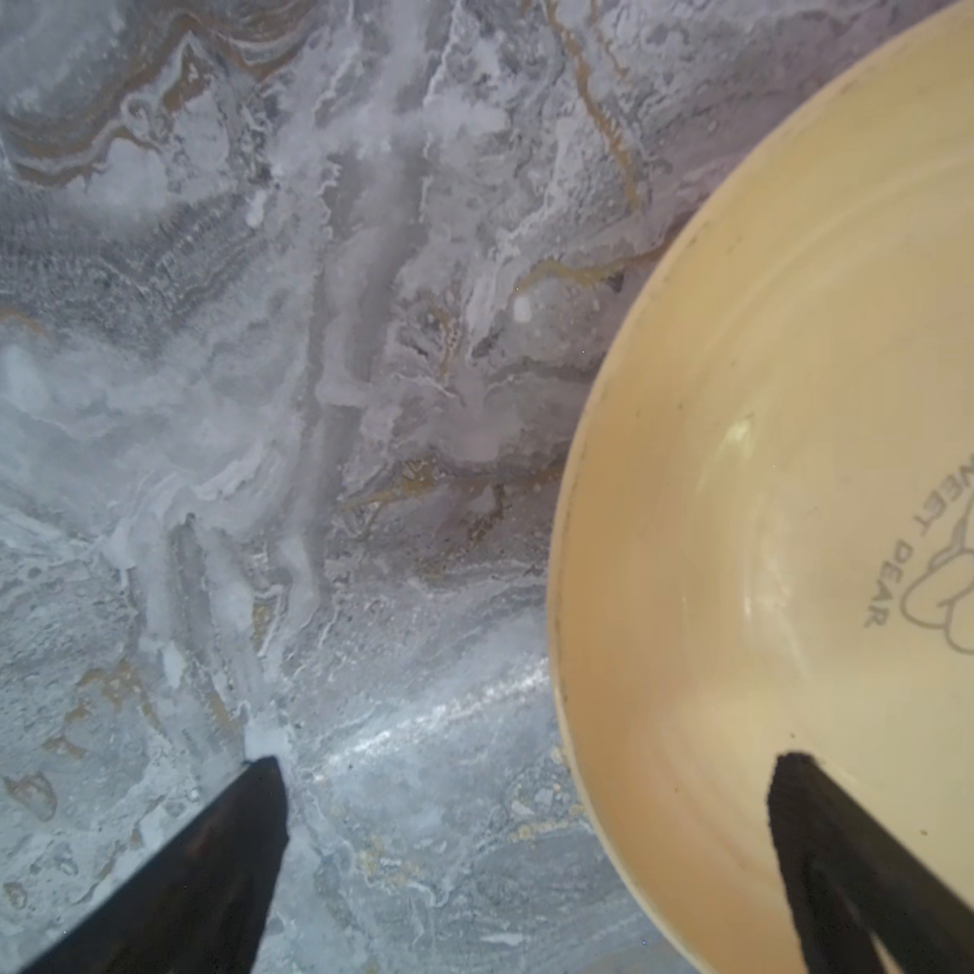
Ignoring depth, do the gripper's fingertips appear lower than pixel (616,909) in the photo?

No.

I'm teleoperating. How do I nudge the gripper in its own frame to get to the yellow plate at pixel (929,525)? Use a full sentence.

Along the gripper's own axes, the yellow plate is offset from the fingertips by 0.089m to the right, 0.025m up and 0.039m forward.

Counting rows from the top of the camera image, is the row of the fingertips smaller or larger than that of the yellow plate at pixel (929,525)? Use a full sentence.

The row number is larger for the fingertips.

